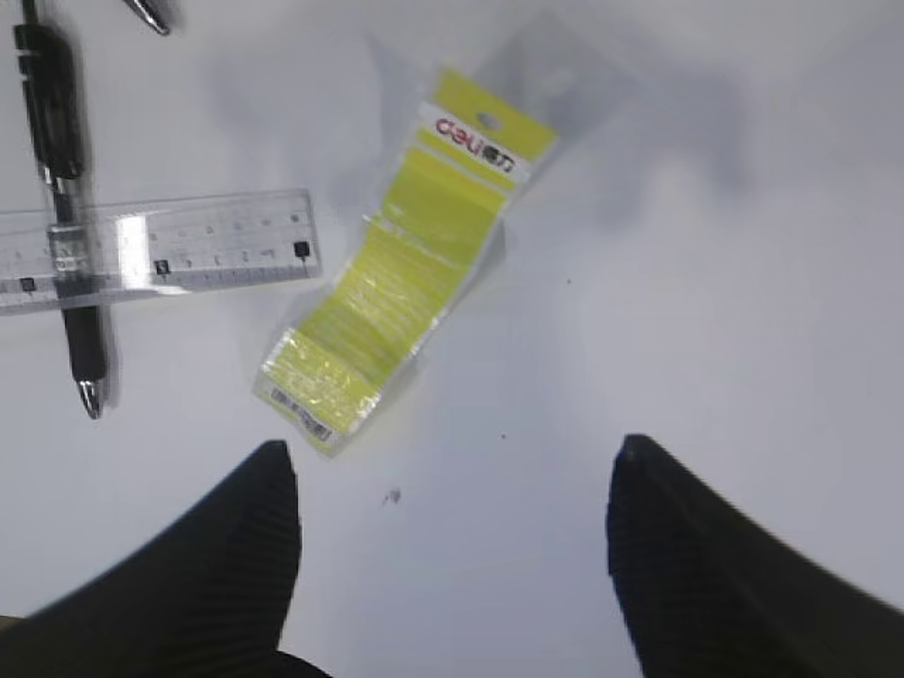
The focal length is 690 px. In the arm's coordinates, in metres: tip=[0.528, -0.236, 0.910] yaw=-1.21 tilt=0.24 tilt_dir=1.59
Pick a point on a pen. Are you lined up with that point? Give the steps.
Pen: pixel (45, 60)
Where the gripper would land: (522, 273)
Offset right in the picture ≈ -0.159 m
Offset up in the picture ≈ 0.065 m
Picture right, in the arm's axes = (cos(yaw), sin(yaw)) = (cos(-1.21), sin(-1.21)) = (0.353, -0.936)
Picture up, in the arm's axes = (-sin(yaw), cos(yaw)) = (0.936, 0.353)
Move = offset right × picture right + offset up × picture up = -0.159 × (0.353, -0.936) + 0.065 × (0.936, 0.353) = (0.005, 0.172) m
Goal = tip + move = (0.528, -0.236) + (0.005, 0.172) = (0.533, -0.064) m
Distance to move = √(0.005² + 0.172²) = 0.172 m
Lined up (within 0.02 m)? 0.172 ≥ 0.02, so no
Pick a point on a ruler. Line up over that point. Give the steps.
Ruler: pixel (249, 239)
Where the gripper would land: (522, 273)
Offset right in the picture ≈ -0.095 m
Offset up in the picture ≈ 0.007 m
Picture right, in the arm's axes = (cos(yaw), sin(yaw)) = (cos(-1.21), sin(-1.21)) = (0.353, -0.936)
Picture up, in the arm's axes = (-sin(yaw), cos(yaw)) = (0.936, 0.353)
Move = offset right × picture right + offset up × picture up = -0.095 × (0.353, -0.936) + 0.007 × (0.936, 0.353) = (-0.027, 0.091) m
Goal = tip + move = (0.528, -0.236) + (-0.027, 0.091) = (0.501, -0.145) m
Distance to move = √((-0.027)² + 0.091²) = 0.095 m
Lined up before the move (within 0.02 m)? 0.095 ≥ 0.02, so no
